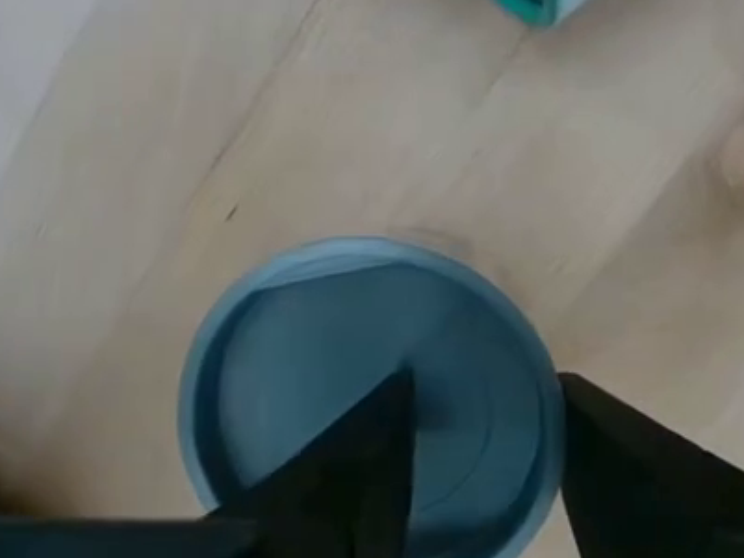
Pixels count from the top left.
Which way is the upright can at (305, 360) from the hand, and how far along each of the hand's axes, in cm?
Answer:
Left: 3.1 centimeters, up: 0.9 centimeters and back: 0.4 centimeters.
